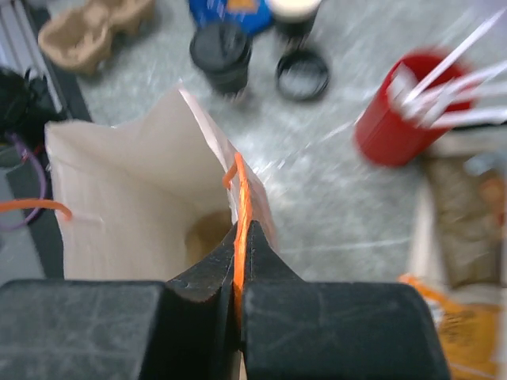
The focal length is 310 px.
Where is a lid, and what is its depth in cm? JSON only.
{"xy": [302, 70], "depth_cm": 54.1}
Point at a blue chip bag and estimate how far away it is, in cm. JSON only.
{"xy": [250, 13], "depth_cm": 56.3}
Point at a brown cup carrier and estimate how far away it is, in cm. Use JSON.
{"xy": [76, 39], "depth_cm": 56.0}
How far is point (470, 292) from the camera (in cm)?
41.3
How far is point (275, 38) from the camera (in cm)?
56.9
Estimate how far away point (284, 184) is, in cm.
50.3
